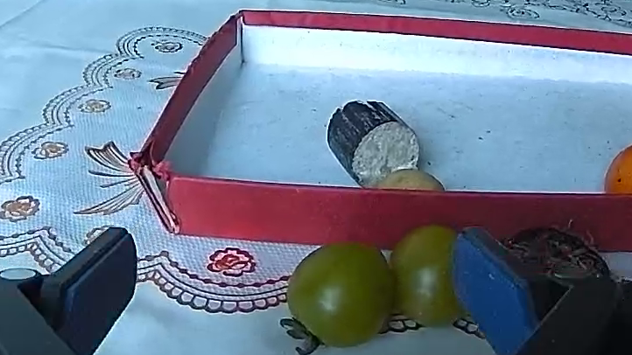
The direct distance between the red-rimmed white tray at <519, 117> and the small yellowish round fruit at <402, 180> works out to 0.134 m.
Width-wise, the brownish-green fruit at <344, 283> comes in at 0.034 m.
Checking the brownish-green fruit at <344, 283> against the small yellowish round fruit at <402, 180>, the one with less depth is the brownish-green fruit.
In this image, the depth of the red-rimmed white tray at <519, 117> is roughly 0.354 m.
